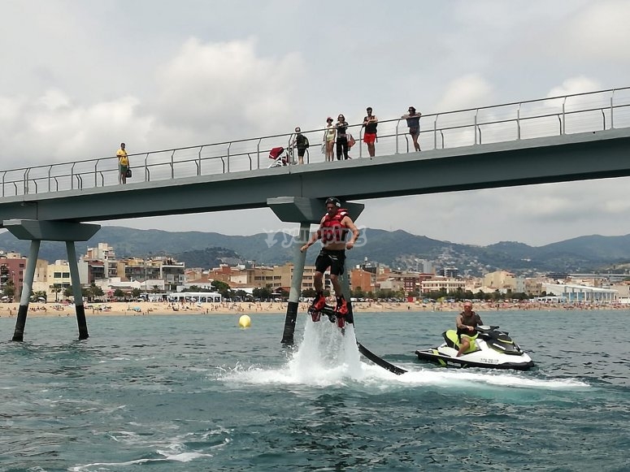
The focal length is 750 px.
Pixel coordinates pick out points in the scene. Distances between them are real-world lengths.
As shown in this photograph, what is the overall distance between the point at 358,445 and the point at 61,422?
7.17 m

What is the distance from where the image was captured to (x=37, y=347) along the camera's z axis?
143 ft

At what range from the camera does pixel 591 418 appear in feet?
57.0

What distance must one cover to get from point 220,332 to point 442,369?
46.9 metres

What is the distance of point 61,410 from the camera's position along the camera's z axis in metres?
19.1

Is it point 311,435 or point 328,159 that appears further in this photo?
point 328,159

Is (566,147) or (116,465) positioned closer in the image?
(116,465)

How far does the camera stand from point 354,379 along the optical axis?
23078 mm

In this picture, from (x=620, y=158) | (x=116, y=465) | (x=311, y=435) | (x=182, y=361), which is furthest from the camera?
(x=182, y=361)

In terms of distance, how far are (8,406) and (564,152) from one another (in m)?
21.2

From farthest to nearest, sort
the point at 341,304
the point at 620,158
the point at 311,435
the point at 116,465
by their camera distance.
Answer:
the point at 620,158 > the point at 341,304 > the point at 311,435 > the point at 116,465

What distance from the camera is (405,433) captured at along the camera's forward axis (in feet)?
52.1

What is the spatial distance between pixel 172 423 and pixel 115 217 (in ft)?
94.7

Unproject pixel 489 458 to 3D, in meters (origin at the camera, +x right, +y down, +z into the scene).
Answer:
(3.21, 4.09, 13.73)

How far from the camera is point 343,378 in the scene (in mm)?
23141

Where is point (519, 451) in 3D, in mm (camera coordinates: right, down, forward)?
(3884, 4100, 14250)

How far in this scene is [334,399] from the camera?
20047 mm

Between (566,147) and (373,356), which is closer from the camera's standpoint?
(373,356)

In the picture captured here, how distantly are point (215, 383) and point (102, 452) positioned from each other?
9.83m

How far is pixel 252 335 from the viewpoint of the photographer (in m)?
60.5

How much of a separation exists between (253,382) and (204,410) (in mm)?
5118

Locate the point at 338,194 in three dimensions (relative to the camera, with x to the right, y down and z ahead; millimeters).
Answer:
(1083, -1905, 34406)

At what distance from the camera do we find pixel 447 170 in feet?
103
